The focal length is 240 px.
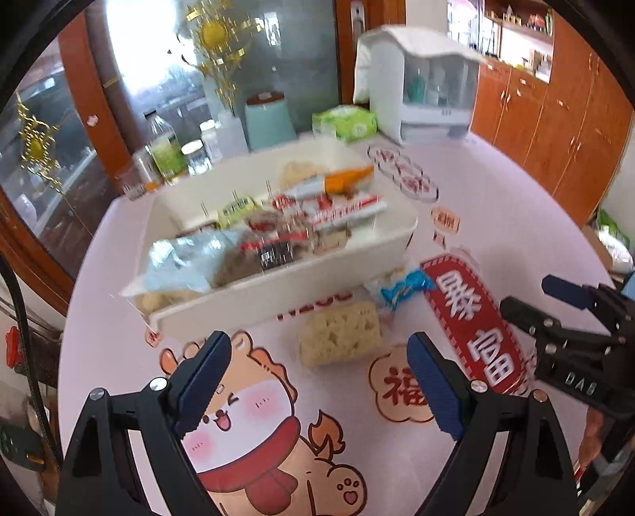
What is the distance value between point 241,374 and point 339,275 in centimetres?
15.2

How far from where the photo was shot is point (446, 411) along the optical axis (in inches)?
2.67

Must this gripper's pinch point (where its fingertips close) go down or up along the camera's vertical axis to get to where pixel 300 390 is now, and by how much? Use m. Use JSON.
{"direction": "down", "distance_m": 0.089}

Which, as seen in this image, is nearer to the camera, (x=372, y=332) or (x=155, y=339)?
(x=372, y=332)

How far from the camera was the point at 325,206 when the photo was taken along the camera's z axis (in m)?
0.29

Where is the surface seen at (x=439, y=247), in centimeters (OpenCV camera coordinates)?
(18.0, -3.2, 32.2)

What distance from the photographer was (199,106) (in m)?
0.46

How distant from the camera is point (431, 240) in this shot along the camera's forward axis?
33.0 centimetres

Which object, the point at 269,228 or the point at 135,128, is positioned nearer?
the point at 269,228

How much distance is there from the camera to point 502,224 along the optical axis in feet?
1.12

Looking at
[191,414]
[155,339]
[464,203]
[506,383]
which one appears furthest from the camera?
[464,203]

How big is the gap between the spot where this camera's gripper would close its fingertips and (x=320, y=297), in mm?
145

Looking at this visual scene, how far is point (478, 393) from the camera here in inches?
2.47

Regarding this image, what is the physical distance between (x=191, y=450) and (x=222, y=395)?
81 mm

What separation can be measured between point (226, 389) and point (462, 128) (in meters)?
0.73

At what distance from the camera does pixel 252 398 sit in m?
0.22

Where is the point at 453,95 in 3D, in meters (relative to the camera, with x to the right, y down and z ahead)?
(0.325, -0.409, 0.397)

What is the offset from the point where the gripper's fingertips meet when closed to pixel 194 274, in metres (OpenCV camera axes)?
(-0.097, -0.031, 0.047)

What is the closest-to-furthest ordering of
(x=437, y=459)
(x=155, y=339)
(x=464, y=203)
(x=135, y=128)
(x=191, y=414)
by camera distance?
1. (x=191, y=414)
2. (x=437, y=459)
3. (x=155, y=339)
4. (x=464, y=203)
5. (x=135, y=128)

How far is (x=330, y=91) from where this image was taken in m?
0.54

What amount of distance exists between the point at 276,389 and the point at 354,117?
0.55 meters

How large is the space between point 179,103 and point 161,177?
0.20 metres

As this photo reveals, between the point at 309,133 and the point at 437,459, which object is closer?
the point at 437,459

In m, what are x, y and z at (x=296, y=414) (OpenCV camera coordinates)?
(-0.020, 0.145, 0.213)

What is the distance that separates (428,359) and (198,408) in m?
0.09

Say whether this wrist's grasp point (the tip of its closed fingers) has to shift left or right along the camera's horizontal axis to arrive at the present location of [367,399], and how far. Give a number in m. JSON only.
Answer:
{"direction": "right", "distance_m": 0.052}

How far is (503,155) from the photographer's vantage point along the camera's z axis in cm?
49.6
